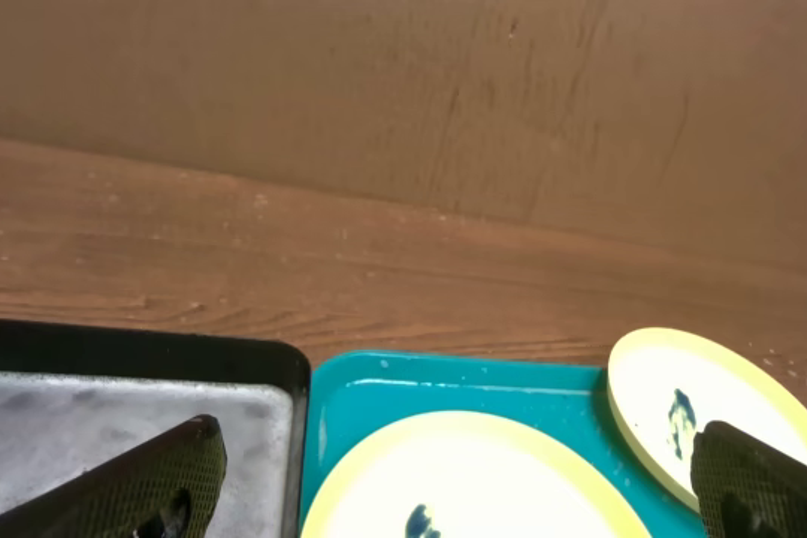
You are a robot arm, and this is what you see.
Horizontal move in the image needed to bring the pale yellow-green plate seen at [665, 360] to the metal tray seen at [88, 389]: left.
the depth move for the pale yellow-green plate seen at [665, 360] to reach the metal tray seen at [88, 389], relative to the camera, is closer
